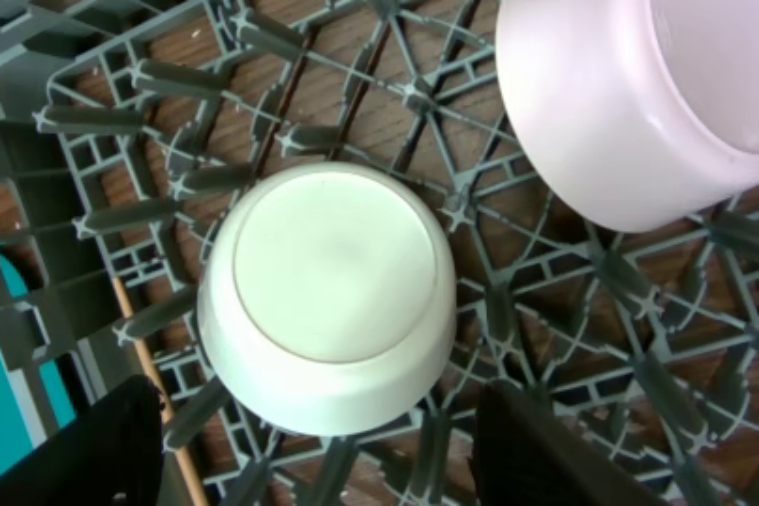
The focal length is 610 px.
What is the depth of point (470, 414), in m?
0.32
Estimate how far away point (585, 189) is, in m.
0.21
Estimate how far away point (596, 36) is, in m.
0.19
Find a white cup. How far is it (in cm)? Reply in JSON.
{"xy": [652, 61], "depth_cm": 18.2}
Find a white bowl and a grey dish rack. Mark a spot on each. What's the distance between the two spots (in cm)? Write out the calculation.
White bowl: at (327, 286), depth ≈ 23.7 cm
Grey dish rack: at (303, 76), depth ≈ 33.5 cm
Offset in the image plane ≈ 10.0 cm
Depth offset = 33.5 - 23.7 = 9.8 cm
Straight-line distance = √(offset in the image plane² + depth offset²) = √(10.0² + 9.8²) = 14.0 cm
